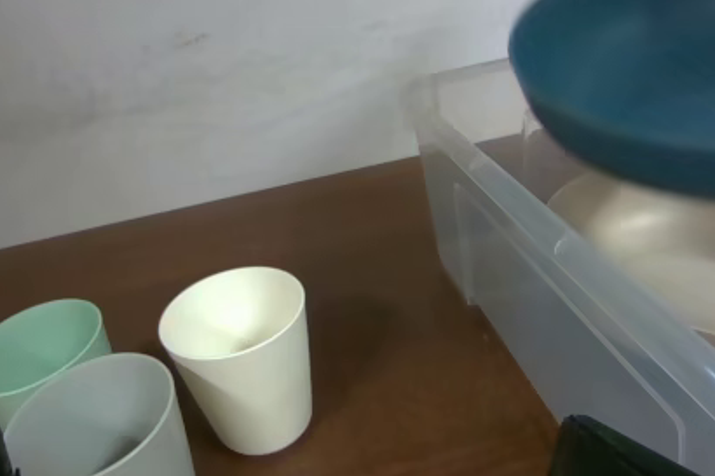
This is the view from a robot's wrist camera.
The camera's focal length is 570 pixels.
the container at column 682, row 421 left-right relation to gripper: right
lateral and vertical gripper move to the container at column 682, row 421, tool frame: right: 12.1 cm / down: 5.0 cm
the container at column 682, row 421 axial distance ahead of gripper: 6.0 cm
